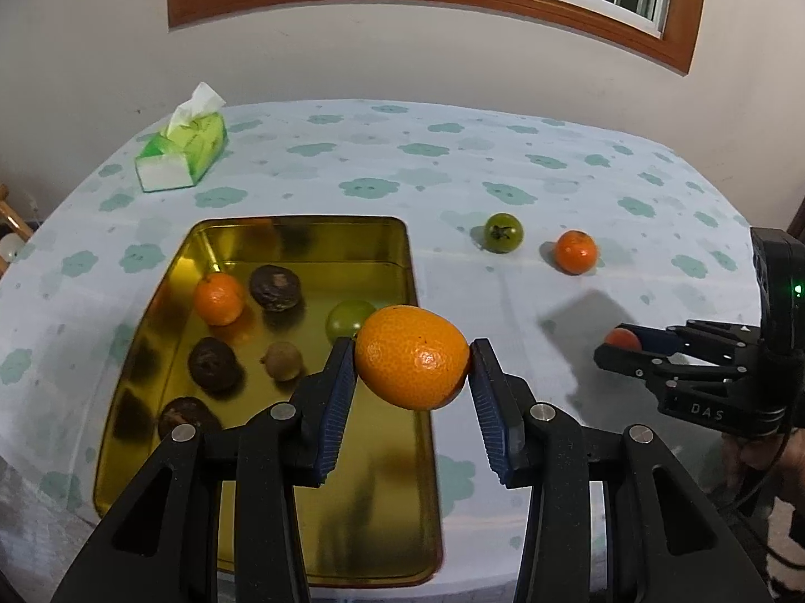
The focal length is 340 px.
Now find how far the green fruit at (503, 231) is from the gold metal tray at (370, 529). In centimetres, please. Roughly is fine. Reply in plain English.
In the real scene, the gold metal tray at (370, 529) and the green fruit at (503, 231) are separated by 25 cm, point to point.

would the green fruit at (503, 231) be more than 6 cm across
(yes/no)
No.

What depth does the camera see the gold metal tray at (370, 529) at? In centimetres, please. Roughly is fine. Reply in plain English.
The depth of the gold metal tray at (370, 529) is 14 cm.

